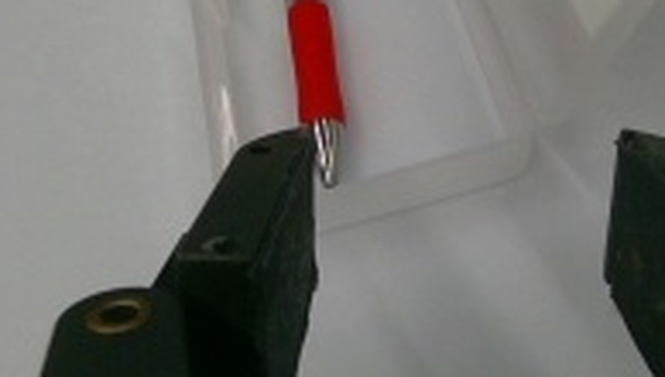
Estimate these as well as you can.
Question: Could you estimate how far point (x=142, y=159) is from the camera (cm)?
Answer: ~20.0 centimetres

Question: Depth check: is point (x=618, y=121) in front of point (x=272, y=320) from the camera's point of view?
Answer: no

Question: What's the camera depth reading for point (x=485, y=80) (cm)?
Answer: ~19.0 centimetres

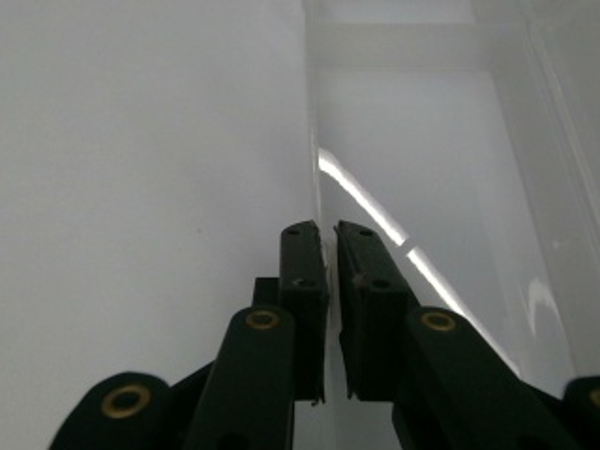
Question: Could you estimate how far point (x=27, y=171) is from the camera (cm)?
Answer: ~13.0 centimetres

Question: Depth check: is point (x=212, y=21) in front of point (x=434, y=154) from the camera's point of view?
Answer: no

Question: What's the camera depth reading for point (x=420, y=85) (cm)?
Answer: ~14.3 centimetres

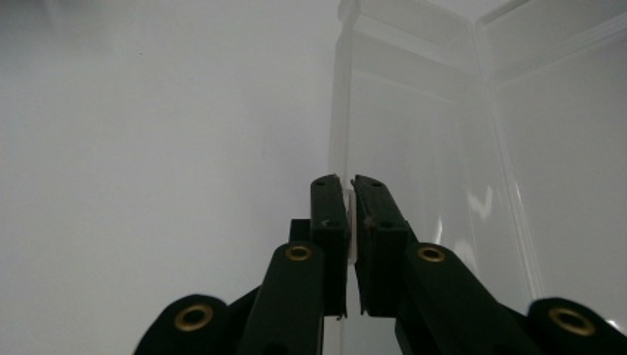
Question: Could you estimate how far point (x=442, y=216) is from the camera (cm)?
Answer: ~19.1 centimetres

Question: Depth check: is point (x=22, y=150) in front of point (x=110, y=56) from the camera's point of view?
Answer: yes

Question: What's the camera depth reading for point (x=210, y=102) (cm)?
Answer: ~22.2 centimetres

